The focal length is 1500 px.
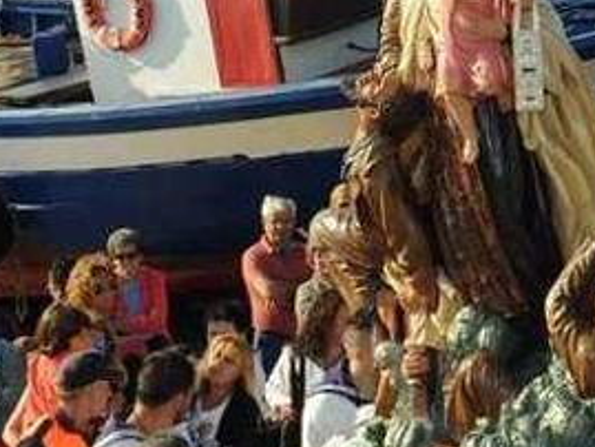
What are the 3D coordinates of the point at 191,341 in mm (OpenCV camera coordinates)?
(-725, 812, 10278)

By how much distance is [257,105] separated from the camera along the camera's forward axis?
905 centimetres

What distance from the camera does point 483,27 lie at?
15.0 feet

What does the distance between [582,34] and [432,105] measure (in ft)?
15.7

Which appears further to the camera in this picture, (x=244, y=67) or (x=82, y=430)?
(x=244, y=67)

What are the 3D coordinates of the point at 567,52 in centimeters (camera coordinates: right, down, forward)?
(84, -53, 471)

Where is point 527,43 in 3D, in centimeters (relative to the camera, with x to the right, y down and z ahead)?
(69, -54, 450)

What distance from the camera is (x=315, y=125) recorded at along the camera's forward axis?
29.8 ft

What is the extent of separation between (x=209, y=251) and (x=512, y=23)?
5.50 metres

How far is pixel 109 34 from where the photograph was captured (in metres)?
10.8

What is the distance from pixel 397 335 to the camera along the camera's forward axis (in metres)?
5.35

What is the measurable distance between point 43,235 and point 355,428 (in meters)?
4.94

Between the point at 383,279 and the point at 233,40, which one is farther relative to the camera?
the point at 233,40

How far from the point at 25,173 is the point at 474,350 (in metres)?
5.48

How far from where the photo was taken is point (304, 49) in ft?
33.2

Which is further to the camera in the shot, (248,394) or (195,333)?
(195,333)

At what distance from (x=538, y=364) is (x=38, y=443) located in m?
1.72

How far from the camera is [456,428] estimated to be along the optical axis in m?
4.83

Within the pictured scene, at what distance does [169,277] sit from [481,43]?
5.67m

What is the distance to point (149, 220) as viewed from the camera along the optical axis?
9688 mm

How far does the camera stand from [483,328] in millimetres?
4909
